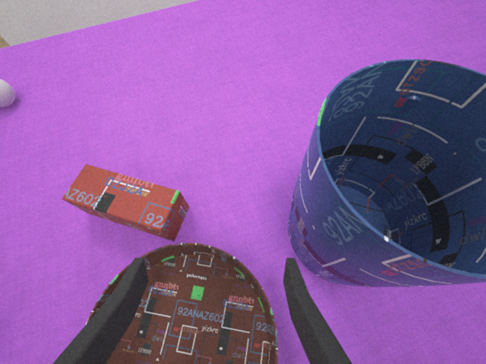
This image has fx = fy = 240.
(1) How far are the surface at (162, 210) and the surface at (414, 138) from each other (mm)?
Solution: 163
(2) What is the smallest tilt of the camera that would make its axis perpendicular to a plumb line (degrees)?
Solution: 64
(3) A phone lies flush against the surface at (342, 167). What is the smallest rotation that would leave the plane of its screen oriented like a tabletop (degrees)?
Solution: 85
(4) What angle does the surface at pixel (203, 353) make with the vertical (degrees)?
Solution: 90
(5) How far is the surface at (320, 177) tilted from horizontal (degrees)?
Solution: 90
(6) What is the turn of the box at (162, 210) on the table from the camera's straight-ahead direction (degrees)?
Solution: 69
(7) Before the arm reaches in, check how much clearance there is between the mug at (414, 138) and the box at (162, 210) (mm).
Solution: 79
